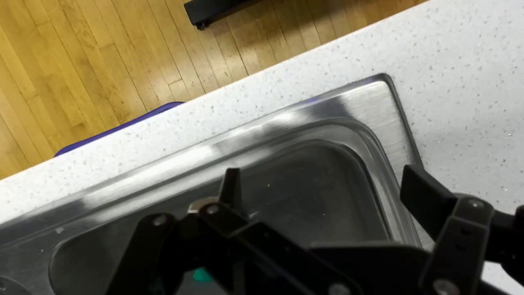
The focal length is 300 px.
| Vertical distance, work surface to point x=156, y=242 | 194 millimeters |
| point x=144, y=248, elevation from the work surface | 197 millimeters |
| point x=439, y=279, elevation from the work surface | 218 millimeters |
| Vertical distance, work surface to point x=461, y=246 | 205 millimeters |
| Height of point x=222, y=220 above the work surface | 182 millimeters |
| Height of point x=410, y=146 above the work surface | 0 millimeters |
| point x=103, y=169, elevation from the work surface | 0 millimeters |
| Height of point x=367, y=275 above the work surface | 208 millimeters |
